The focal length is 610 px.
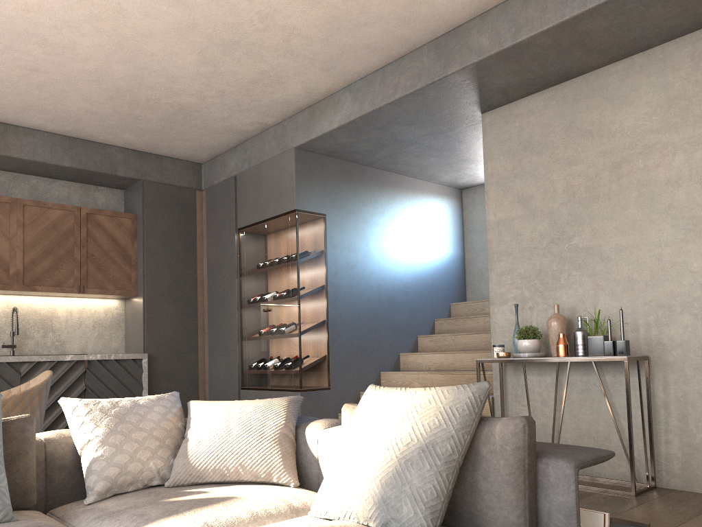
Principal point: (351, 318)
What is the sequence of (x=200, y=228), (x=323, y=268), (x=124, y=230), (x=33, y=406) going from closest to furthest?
(x=33, y=406) → (x=323, y=268) → (x=124, y=230) → (x=200, y=228)

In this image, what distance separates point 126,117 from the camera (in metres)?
5.42

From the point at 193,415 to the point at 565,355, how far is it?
2501 mm

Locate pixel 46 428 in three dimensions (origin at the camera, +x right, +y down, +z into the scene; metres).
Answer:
(-2.73, 0.98, 5.42)

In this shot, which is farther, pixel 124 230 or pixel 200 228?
pixel 200 228

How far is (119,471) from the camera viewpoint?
2.26 meters

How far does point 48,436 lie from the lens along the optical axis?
7.85 feet

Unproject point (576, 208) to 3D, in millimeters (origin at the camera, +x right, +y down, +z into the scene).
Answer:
(1561, -763, 4198)

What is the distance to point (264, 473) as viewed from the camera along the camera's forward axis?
2344 mm

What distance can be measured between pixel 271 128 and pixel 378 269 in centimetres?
169

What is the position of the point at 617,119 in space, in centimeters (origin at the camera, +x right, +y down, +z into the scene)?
(176, -131, 399)

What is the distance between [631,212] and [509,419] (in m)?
2.78

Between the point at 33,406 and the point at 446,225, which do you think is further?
the point at 446,225

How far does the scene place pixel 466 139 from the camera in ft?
17.7

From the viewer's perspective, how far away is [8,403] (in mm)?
3333

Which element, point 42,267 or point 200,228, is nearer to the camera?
point 42,267

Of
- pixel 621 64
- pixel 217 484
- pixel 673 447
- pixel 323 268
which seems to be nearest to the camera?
pixel 217 484

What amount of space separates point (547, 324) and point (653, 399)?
80 cm

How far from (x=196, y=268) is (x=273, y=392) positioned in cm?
183

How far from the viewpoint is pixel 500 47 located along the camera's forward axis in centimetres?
381

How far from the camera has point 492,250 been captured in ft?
15.5

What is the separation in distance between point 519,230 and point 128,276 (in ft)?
13.0

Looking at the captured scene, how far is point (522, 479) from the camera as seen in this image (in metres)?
1.64
